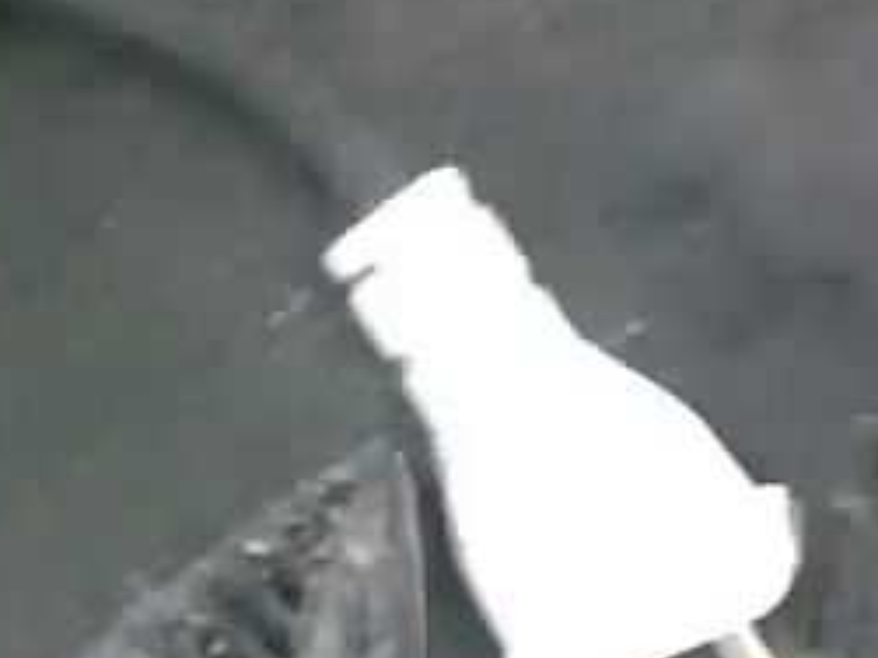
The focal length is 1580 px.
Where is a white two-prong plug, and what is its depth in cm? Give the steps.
Location: (571, 491)
Opposite edges: (452, 541), (714, 434)
Size in the image = sqrt((714 - 452)**2 + (541 - 434)**2) = 283 px
True size ~ 2.2 cm
Distance = focal length * true size / size in the image = 1580 * 2.2 / 283 = 12.3 cm
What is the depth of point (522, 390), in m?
0.122
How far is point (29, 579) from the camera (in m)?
0.117
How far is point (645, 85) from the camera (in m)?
0.126
